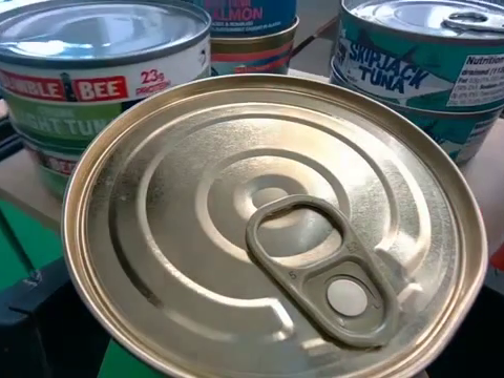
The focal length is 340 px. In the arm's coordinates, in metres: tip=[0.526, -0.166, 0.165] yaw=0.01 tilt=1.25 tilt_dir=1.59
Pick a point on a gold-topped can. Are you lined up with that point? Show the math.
Gold-topped can: pixel (274, 227)
Going straight down, the gripper lands at: (264, 247)
Error right in the image ≈ 0.000 m
Error up in the image ≈ -0.020 m (measured parallel to the ground, though from here the point appears above the landing spot)
Image right, in the arm's axes = (cos(yaw), sin(yaw)) = (cos(0.01), sin(0.01)) = (1.000, 0.010)
Image up, in the arm's axes = (-sin(yaw), cos(yaw)) = (-0.010, 1.000)
Move = error right × image right + error up × image up = 0.000 × (1.000, 0.010) + (-0.020) × (-0.010, 1.000) = (0.000, -0.020) m
New position = tip + move = (0.526, -0.166) + (0.000, -0.020) = (0.526, -0.186) m
Distance to move = √(0.000² + (-0.020)²) = 0.02000 m
Lined up (within 0.02 m)? 0.02000 ≥ 0.02, so no
